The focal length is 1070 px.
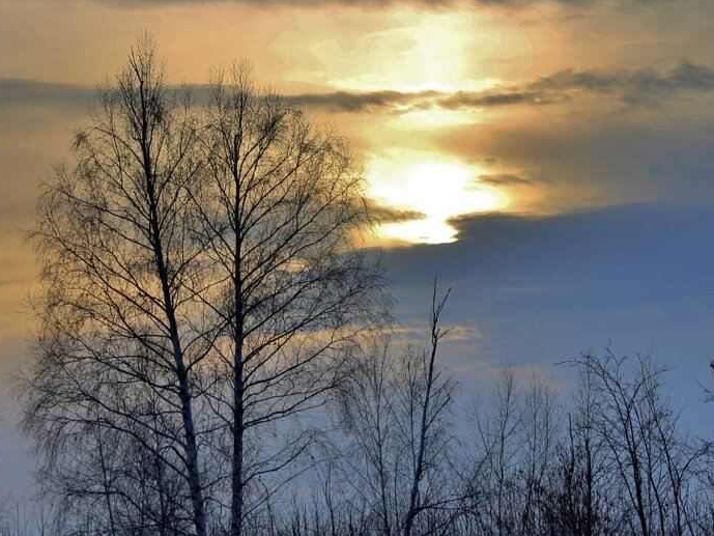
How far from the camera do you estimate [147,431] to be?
90.5 feet

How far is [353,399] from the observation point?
2665cm

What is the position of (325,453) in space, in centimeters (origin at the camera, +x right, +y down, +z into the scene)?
(-76, 455, 2630)

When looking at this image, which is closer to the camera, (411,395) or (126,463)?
(126,463)

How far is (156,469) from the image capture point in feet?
88.7

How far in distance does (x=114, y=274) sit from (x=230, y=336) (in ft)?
10.2

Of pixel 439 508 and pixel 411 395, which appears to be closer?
pixel 439 508

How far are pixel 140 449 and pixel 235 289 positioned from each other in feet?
14.4

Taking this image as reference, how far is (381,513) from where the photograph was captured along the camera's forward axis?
123 feet

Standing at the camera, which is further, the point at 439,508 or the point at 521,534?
the point at 439,508

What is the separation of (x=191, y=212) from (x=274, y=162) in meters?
2.46

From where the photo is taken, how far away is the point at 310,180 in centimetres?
2757

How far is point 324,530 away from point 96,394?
26.1ft

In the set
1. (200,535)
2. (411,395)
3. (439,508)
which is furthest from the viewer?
(411,395)

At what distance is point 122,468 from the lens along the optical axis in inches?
1010

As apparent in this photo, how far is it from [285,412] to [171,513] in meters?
3.86

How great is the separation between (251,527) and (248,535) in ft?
6.79

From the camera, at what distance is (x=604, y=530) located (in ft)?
75.7

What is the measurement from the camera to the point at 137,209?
2671 centimetres

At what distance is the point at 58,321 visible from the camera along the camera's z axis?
2557cm

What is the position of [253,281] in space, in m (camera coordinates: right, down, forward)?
(-2.52, 0.34, 26.51)

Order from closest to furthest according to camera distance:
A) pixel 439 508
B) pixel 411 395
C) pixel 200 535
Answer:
pixel 200 535, pixel 439 508, pixel 411 395

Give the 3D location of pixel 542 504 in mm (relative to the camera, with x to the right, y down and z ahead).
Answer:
(4071, 5196, 23142)
